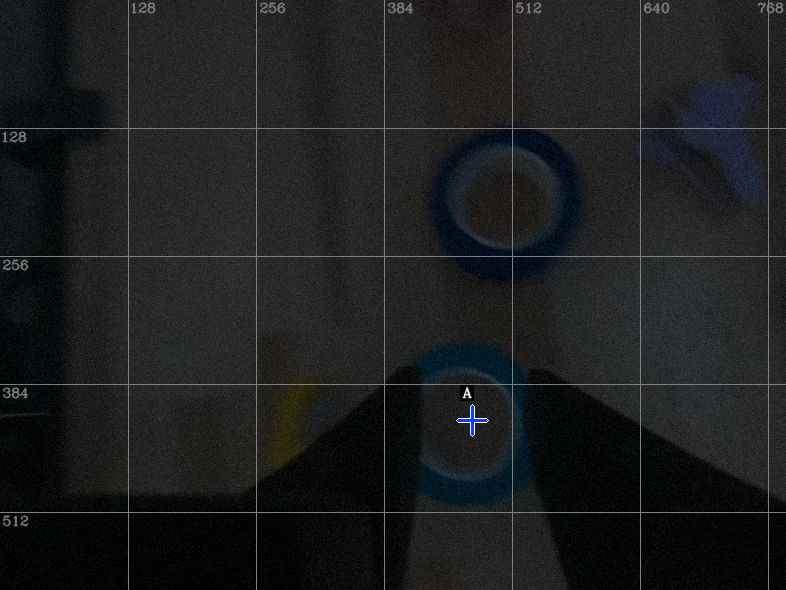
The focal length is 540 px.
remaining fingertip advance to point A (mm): 98
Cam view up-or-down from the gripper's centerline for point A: down
